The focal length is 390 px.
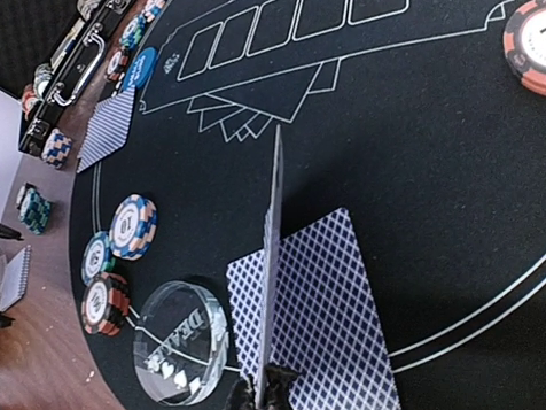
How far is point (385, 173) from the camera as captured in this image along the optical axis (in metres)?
0.139

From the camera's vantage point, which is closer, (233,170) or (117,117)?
(233,170)

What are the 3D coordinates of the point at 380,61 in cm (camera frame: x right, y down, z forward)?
(4.7, -6.2, 15.7)

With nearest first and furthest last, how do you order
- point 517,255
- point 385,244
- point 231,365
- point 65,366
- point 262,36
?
1. point 517,255
2. point 385,244
3. point 231,365
4. point 262,36
5. point 65,366

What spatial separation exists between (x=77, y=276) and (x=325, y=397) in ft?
0.744

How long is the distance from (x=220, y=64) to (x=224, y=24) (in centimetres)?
4.2

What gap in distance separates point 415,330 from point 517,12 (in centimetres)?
11.7

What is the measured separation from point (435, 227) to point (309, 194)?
0.183 ft

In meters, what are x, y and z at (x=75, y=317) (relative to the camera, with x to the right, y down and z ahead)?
(-0.149, 0.087, 0.262)

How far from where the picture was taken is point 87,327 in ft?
0.701

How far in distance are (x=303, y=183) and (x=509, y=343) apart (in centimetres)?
10.2

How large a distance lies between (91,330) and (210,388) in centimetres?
10.0

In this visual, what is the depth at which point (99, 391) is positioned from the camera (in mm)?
213

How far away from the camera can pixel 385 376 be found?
0.373 ft

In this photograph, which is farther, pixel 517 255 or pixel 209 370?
pixel 209 370

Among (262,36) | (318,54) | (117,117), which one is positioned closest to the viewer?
(318,54)

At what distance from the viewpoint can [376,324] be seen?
0.122 meters

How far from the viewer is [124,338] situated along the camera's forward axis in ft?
0.682

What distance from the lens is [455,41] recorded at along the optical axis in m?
0.135

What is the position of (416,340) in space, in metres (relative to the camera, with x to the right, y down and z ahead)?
(0.045, 0.043, 0.112)

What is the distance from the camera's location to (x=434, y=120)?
133 mm

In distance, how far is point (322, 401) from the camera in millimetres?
124
